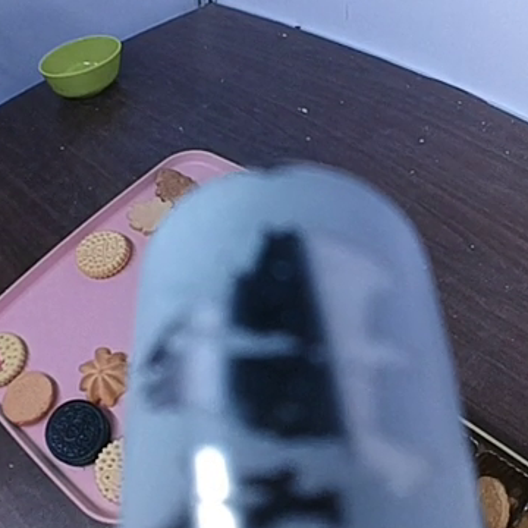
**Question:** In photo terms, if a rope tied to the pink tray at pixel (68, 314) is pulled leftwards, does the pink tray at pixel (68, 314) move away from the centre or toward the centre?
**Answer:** away from the centre

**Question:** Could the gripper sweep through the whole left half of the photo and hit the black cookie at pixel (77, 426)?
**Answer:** yes

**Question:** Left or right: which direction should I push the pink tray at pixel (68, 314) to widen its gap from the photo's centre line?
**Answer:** left

